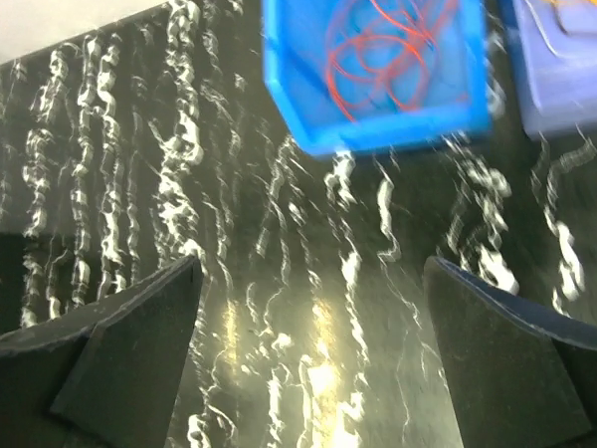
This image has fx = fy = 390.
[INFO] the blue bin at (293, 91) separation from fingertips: 197 millimetres.
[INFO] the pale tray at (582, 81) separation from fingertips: 289 millimetres.
